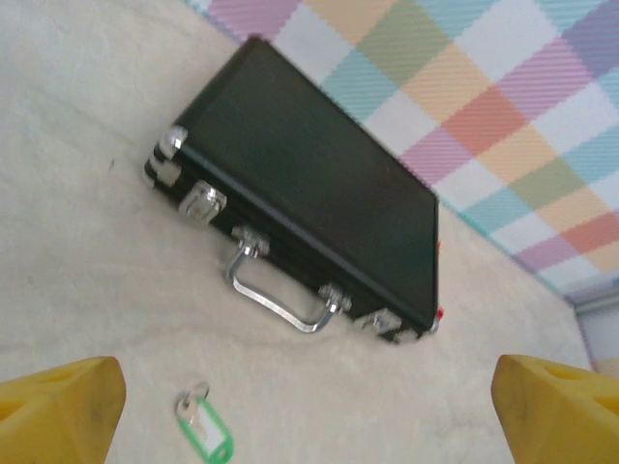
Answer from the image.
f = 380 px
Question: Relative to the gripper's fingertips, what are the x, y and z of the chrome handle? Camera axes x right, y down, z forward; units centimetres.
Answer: (-4.2, -2.6, 21.8)

